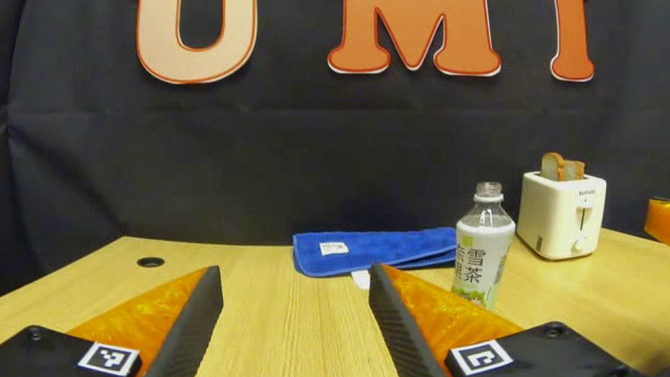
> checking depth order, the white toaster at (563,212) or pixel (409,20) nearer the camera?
The white toaster at (563,212)
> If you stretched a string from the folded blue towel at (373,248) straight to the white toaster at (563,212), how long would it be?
35.5 centimetres
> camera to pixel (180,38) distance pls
55.9 centimetres
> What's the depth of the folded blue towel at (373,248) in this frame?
62.2 centimetres
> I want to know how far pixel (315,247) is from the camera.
64.4 centimetres
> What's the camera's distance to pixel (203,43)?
56.9 centimetres
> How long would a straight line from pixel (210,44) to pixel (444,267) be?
66.2 centimetres
